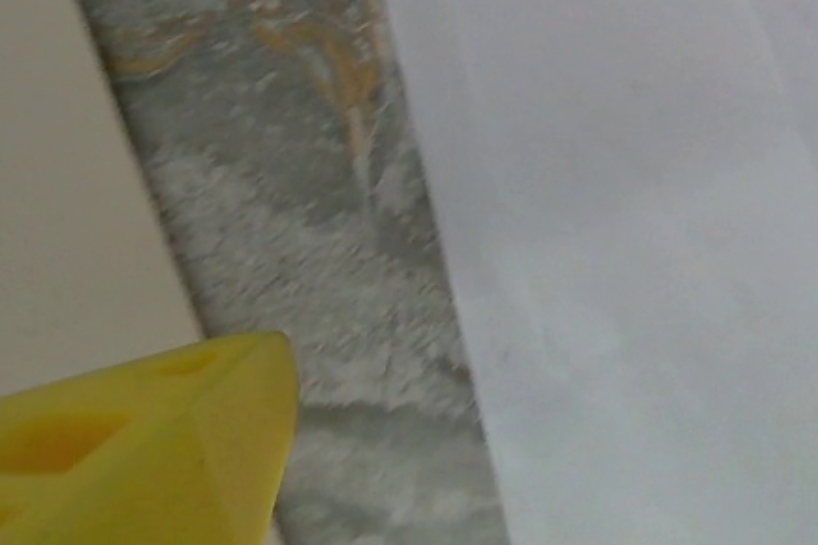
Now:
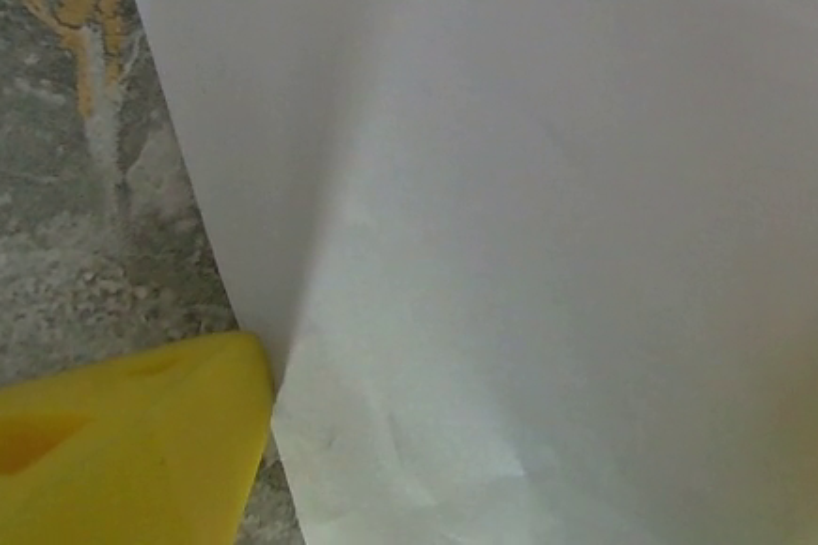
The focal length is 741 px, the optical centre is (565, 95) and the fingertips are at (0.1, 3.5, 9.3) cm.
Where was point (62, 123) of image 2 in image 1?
[341, 161]
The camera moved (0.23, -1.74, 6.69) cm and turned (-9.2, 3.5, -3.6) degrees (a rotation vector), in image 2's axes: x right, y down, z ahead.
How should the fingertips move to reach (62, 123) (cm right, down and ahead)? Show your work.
Match in image 1: (341, 161)
Lens distortion: small
With the camera's turn undone = (341, 161) rotated by (9.2, -3.5, 3.6) degrees = (290, 26)
Disparity in x = 290 - 62 = 228 px
Pixels from centre = 290 - 565 = -275 px
Depth = (focal length · move right - pixels from centre · move ahead) / disparity = (741 · 0.23 - (-275) · 6.69) / 228 = (170.43 - (-1839.75)) / 228 = 2010.18 / 228 = 8.8 cm
Right of the camera = (x - centre x) · depth / focal length = (62 - 565) · 8.8 / 741 = -6.0 cm
Down from the camera = (y - centre y) · depth / focal length = (123 - 95) · 8.8 / 741 = 0.3 cm
Offset = (right, down, depth) - fingertips = (-6.0, 0.3, 8.8) - (0.1, 3.5, 9.3) = (-6.1, -3.2, -0.5) cm
If I closed now, would that point be between the fingertips? no
